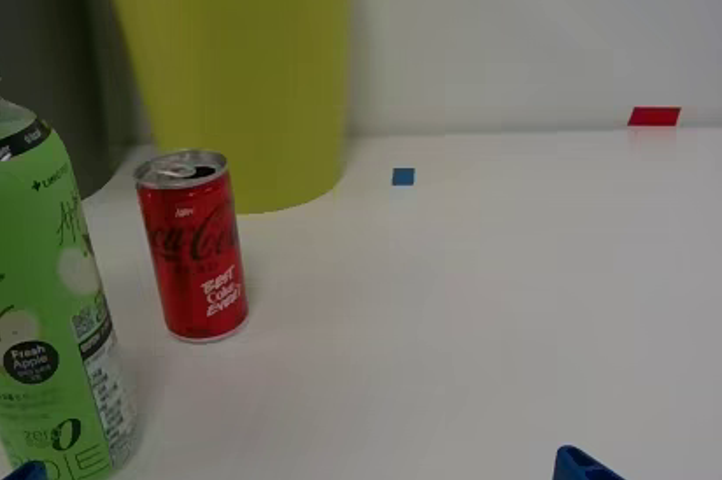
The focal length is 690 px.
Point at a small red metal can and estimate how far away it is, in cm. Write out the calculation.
Location: (195, 246)
Endpoints: (178, 153), (209, 338)
Apparent size = √((209 − 178)² + (338 − 153)²) = 188 px
Real size ≈ 10.9 cm
Distance from the camera = focal length × real size ÷ apparent size = 690 × 10.9 ÷ 188 = 40.0 cm
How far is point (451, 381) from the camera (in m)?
0.365
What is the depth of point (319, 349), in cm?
39.8
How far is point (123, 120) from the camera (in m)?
0.689
